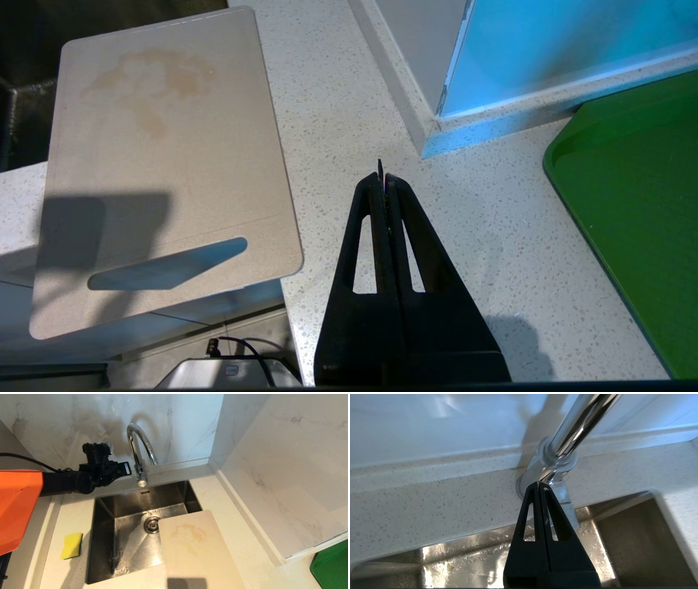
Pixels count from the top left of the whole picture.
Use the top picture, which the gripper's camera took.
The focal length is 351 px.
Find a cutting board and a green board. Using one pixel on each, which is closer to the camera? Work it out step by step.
Cutting board: at (163, 164), depth ≈ 38.2 cm
Green board: at (632, 206), depth ≈ 34.4 cm
Compare the depths: 34.4 < 38.2
Closer: green board
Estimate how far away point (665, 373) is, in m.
0.286
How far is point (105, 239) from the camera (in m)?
0.350
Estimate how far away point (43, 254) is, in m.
0.345
